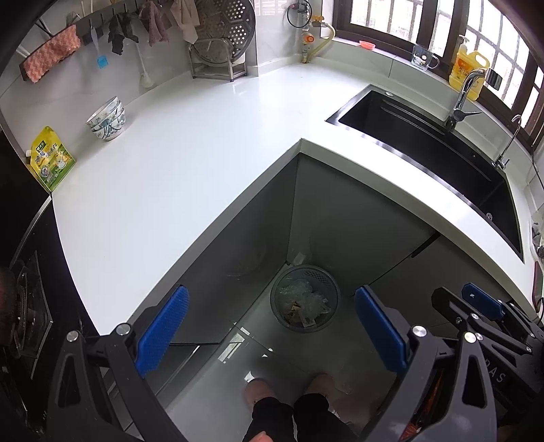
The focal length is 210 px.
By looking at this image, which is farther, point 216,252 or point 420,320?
point 420,320

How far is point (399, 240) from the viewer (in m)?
0.43

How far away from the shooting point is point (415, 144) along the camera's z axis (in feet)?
1.96

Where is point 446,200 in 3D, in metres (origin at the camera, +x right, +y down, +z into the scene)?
(0.346, -0.054, 0.302)

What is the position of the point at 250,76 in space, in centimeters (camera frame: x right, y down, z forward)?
(-7.5, -52.8, 58.4)

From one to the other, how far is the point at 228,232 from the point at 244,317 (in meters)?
0.72

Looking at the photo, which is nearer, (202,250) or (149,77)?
(202,250)

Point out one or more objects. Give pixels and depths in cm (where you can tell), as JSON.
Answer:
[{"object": "steamer rack", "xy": [221, 44]}, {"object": "white L-shaped counter", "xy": [177, 163], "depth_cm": 34.7}, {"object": "round grey mesh trash bin", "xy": [305, 299]}, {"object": "yellow-green pouch", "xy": [51, 163]}, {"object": "black sink", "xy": [432, 153], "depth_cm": 56.8}]

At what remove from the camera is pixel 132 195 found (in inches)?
12.27

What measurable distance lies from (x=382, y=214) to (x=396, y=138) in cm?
45.0

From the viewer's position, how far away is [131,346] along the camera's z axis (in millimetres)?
59

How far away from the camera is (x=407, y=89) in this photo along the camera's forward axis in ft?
1.77

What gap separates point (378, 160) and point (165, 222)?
38.7 cm

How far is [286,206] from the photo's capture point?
21.94 inches

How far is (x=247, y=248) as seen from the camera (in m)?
0.48

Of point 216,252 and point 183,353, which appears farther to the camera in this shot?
point 183,353

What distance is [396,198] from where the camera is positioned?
33.4 centimetres

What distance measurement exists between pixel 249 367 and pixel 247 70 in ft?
4.01
